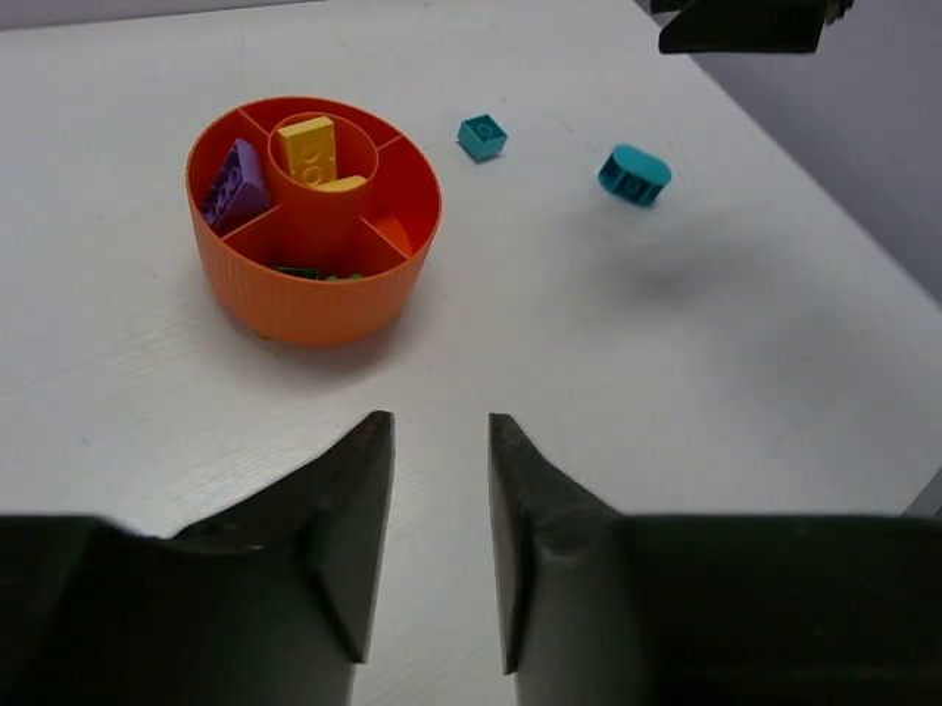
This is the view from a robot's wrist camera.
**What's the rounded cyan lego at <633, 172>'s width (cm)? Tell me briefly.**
6.2 centimeters wide.

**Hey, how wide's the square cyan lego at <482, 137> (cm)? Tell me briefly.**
About 4.0 centimeters, judging by the image.

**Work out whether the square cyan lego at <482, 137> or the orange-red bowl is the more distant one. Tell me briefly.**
The square cyan lego.

